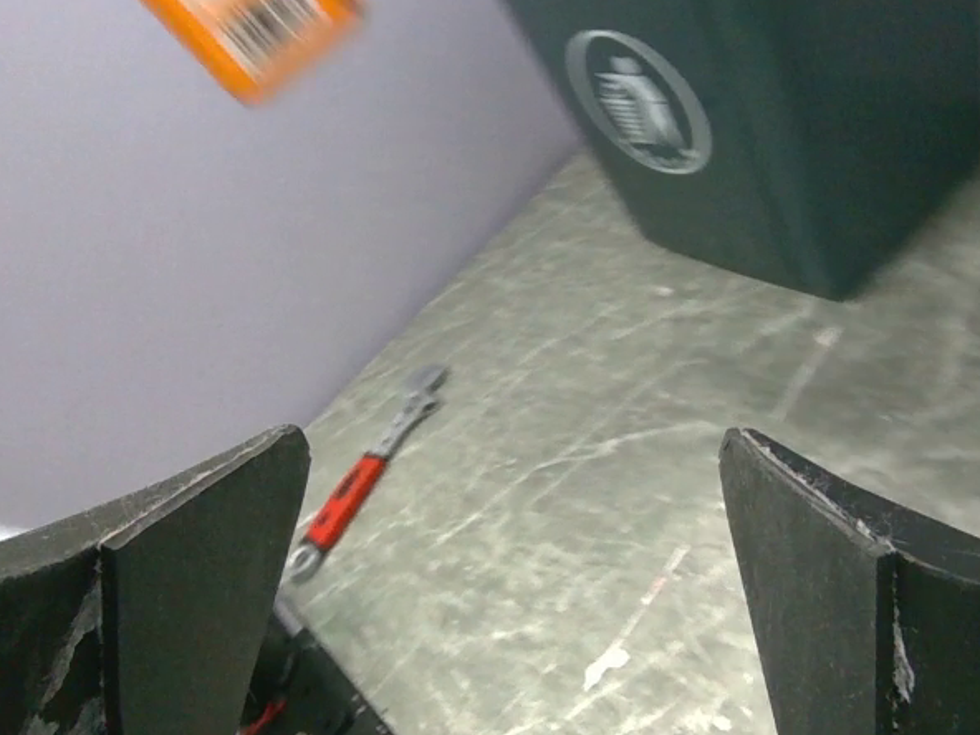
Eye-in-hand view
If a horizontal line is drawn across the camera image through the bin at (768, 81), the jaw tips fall below it.
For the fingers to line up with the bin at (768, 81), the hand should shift 14.3 centimetres to the right.
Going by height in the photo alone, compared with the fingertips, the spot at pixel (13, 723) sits lower.
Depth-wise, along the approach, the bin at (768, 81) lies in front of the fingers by 32.6 centimetres.
